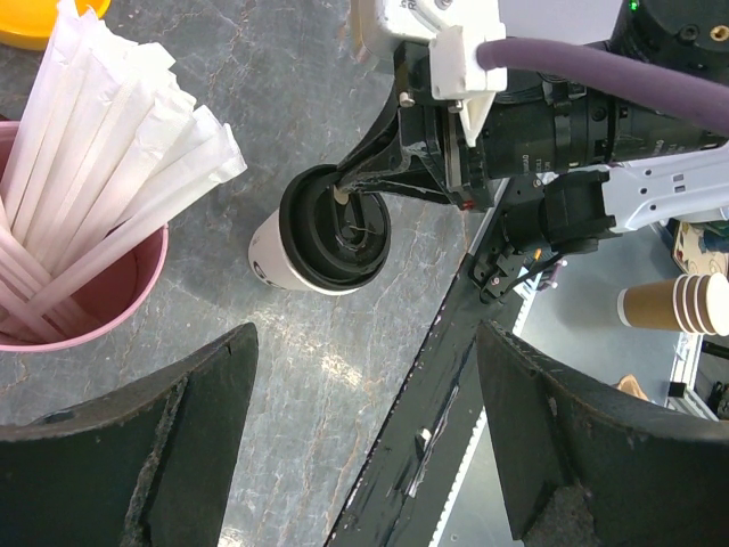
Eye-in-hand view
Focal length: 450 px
Input: What is the lateral distance, with direction, from the gripper tips to the black lid near [335, 242]?
Output: Left by 2.2 cm
Input: For alignment with the yellow bowl near [26, 19], would you move the gripper left or right?
Output: Left
Input: Along the approach vector, what's the offset from the TCP to the black lid near [335, 242]?
Output: ~12.7 cm
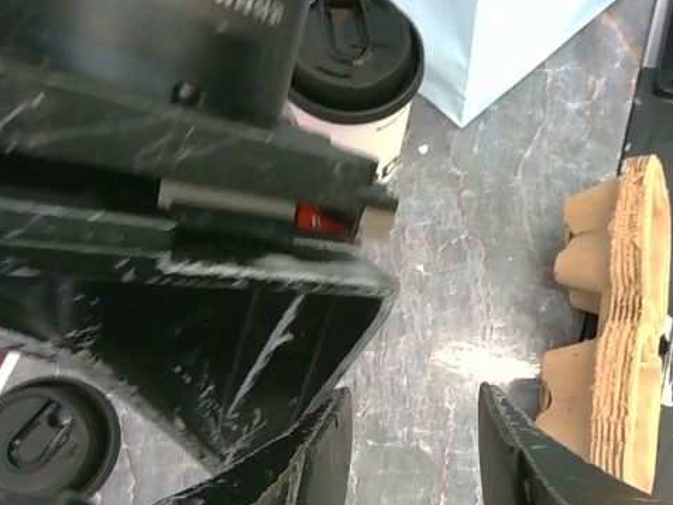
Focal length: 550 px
Input: What is the lateral distance, with direction, from the gripper tips to the black lid near [47, 437]?
Output: Left by 23.3 cm
Input: Along the approach vector, what's the offset from the TCP to the black lid near [47, 437]?
Output: ~8.7 cm
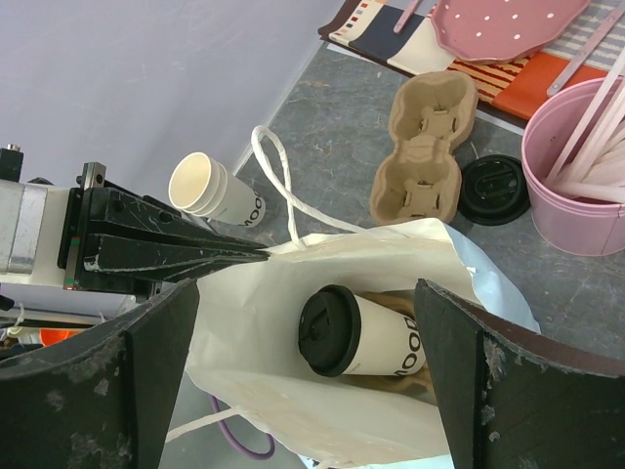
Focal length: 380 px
Input: What is the lateral distance, with direction, from the gripper tips to the brown cup carrier near [417, 181]?
Output: Right by 14.5 cm
Input: Along the approach vector, what's the offset from the TCP to the pink cup near [589, 227]?
Output: ~12.5 cm
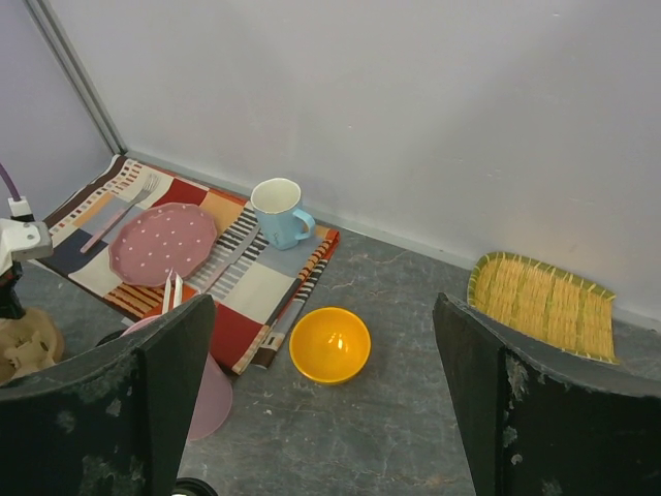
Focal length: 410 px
Input: What is the lateral distance, with direction, from the gripper tips to the pink cup near [214, 395]?
Output: Left by 14.2 cm
Input: Along the approach vector, what's the offset from the TCP to the pink cup near [214, 395]?
Output: ~11.0 cm
